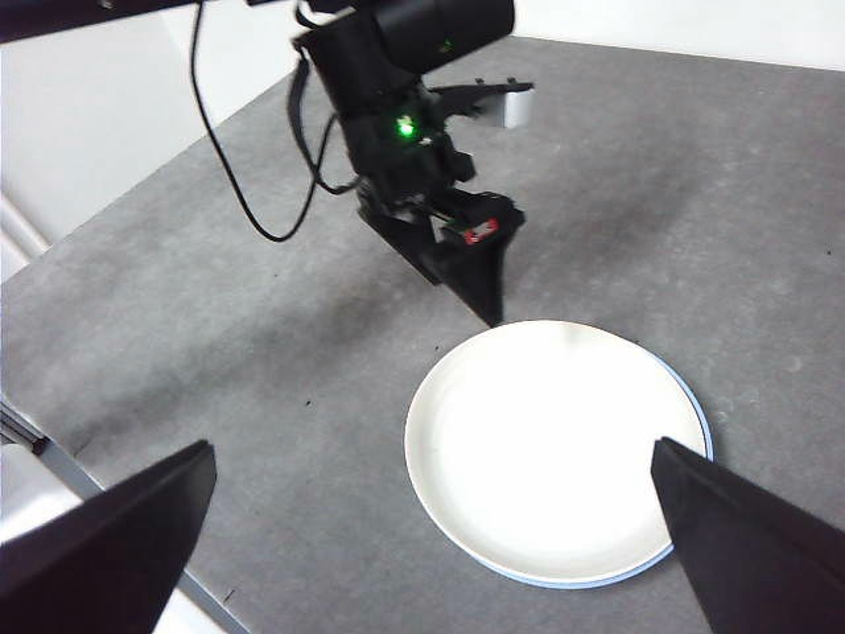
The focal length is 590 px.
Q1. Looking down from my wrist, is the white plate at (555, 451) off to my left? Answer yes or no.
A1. No.

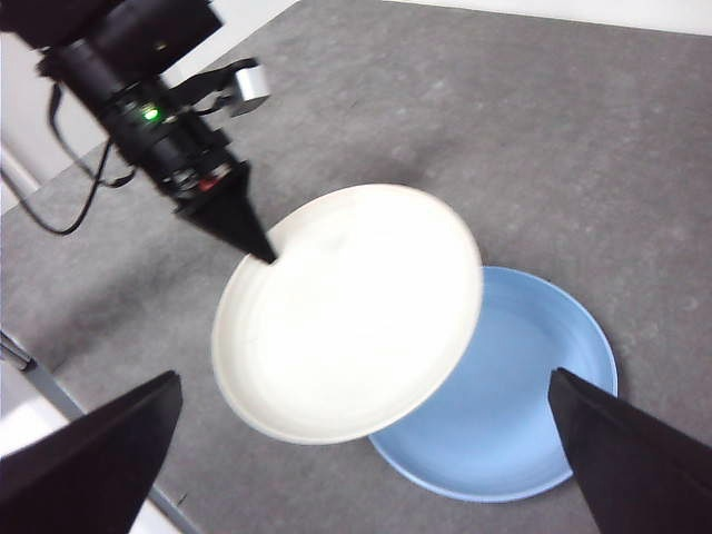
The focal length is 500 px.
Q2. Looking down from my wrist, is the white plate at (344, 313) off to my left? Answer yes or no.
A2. Yes.

